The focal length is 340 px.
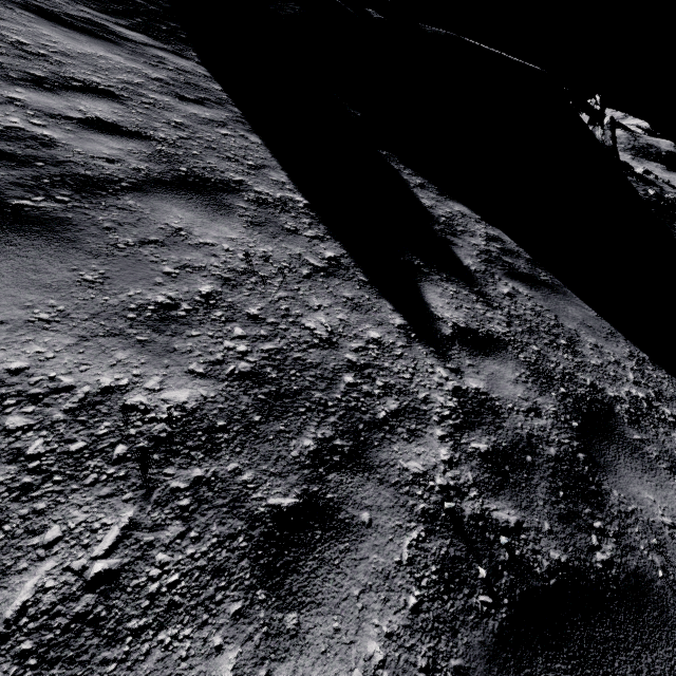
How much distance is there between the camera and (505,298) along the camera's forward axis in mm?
3973

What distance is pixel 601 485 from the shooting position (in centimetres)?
233

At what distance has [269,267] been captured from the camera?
2.71 metres

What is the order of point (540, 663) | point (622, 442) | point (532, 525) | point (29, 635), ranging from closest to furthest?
point (29, 635) → point (540, 663) → point (532, 525) → point (622, 442)

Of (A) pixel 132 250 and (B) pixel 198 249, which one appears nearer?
(A) pixel 132 250

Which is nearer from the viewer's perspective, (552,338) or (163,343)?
(163,343)

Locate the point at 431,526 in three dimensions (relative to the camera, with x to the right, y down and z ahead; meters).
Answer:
(0.46, 0.92, 1.66)

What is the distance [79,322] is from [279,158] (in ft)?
12.0

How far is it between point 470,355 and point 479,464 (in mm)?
1048

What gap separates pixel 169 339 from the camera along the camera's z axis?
1.88m

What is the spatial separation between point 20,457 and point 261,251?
2027 mm

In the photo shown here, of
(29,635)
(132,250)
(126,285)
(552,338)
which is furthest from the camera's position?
(552,338)

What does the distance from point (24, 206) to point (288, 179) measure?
265cm

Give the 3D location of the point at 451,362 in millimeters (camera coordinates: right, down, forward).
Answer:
(900, 197, 2678)

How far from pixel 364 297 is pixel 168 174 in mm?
2189

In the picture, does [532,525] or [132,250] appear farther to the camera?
[132,250]

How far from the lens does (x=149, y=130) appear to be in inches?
145

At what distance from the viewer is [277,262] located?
2799mm

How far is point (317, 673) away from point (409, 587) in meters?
0.48

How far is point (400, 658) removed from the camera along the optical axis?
125cm

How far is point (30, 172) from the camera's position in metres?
2.47

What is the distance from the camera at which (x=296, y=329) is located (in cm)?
231

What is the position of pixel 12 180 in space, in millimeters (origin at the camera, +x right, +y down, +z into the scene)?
(-2263, -1097, 2348)
